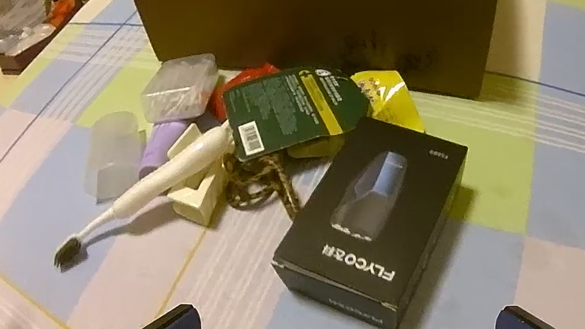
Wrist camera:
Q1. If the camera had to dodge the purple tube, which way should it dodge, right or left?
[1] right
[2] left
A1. 1

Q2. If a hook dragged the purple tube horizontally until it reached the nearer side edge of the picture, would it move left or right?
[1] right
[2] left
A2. 2

